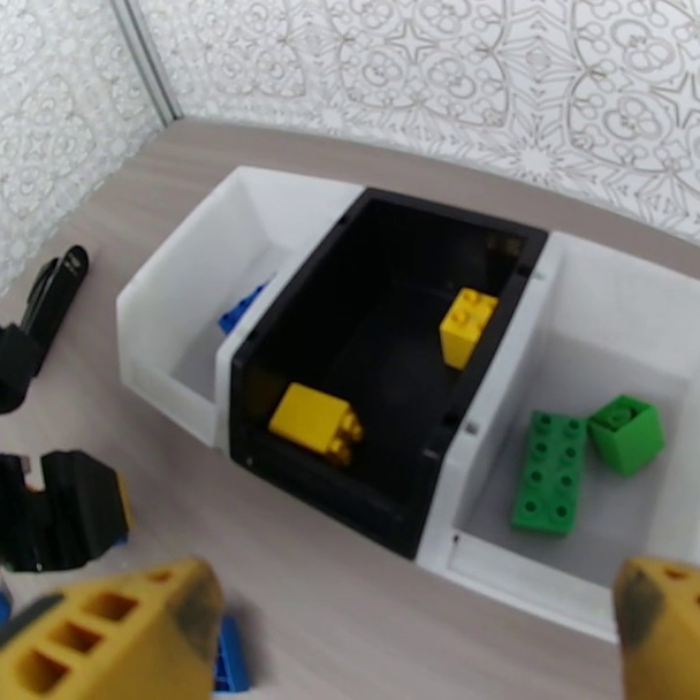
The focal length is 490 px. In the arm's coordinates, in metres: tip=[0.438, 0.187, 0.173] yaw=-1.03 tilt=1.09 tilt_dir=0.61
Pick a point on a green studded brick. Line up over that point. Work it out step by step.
Green studded brick: pixel (552, 470)
Where the gripper would land: (467, 623)
Gap right in the image ~ 0.048 m
Gap up in the image ~ 0.075 m
Image right, in the arm's axes = (cos(yaw), sin(yaw)) = (cos(-1.03), sin(-1.03)) = (0.515, -0.857)
Image up, in the arm's axes = (-sin(yaw), cos(yaw)) = (0.857, 0.515)
Move = gap right * image right + gap up * image up = 0.048 * (0.515, -0.857) + 0.075 * (0.857, 0.515) = (0.089, -0.003) m
New position = tip + move = (0.438, 0.187) + (0.089, -0.003) = (0.527, 0.184) m
Distance to move = sqrt(0.089**2 + (-0.003)**2) = 0.089 m
Already lined up (within 0.02 m)? 0.089 >= 0.02, so no
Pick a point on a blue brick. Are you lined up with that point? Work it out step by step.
Blue brick: pixel (231, 679)
Where the gripper would land: (467, 623)
Gap right in the image ~ -0.122 m
Gap up in the image ~ -0.042 m
Image right, in the arm's axes = (cos(yaw), sin(yaw)) = (cos(-1.03), sin(-1.03)) = (0.515, -0.857)
Image up, in the arm's axes = (-sin(yaw), cos(yaw)) = (0.857, 0.515)
Move = gap right * image right + gap up * image up = -0.122 * (0.515, -0.857) + (-0.042) * (0.857, 0.515) = (-0.099, 0.083) m
New position = tip + move = (0.438, 0.187) + (-0.099, 0.083) = (0.339, 0.270) m
Distance to move = sqrt((-0.099)**2 + 0.083**2) = 0.129 m
Lined up (within 0.02 m)? 0.129 >= 0.02, so no
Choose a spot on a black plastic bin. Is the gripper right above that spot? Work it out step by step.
Black plastic bin: pixel (350, 332)
Where the gripper would land: (467, 623)
Gap right in the image ~ -0.069 m
Gap up in the image ~ 0.183 m
Image right, in the arm's axes = (cos(yaw), sin(yaw)) = (cos(-1.03), sin(-1.03)) = (0.515, -0.857)
Image up, in the arm's axes = (-sin(yaw), cos(yaw)) = (0.857, 0.515)
Move = gap right * image right + gap up * image up = -0.069 * (0.515, -0.857) + 0.183 * (0.857, 0.515) = (0.121, 0.153) m
New position = tip + move = (0.438, 0.187) + (0.121, 0.153) = (0.559, 0.340) m
Distance to move = sqrt(0.121**2 + 0.153**2) = 0.195 m
Lined up (within 0.02 m)? 0.195 >= 0.02, so no
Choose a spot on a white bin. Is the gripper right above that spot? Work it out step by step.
White bin: pixel (606, 324)
Where the gripper would land: (467, 623)
Gap right in the image ~ 0.092 m
Gap up in the image ~ 0.159 m
Image right, in the arm's axes = (cos(yaw), sin(yaw)) = (cos(-1.03), sin(-1.03)) = (0.515, -0.857)
Image up, in the arm's axes = (-sin(yaw), cos(yaw)) = (0.857, 0.515)
Move = gap right * image right + gap up * image up = 0.092 * (0.515, -0.857) + 0.159 * (0.857, 0.515) = (0.184, 0.003) m
New position = tip + move = (0.438, 0.187) + (0.184, 0.003) = (0.622, 0.190) m
Distance to move = sqrt(0.184**2 + 0.003**2) = 0.184 m
Lined up (within 0.02 m)? 0.184 >= 0.02, so no
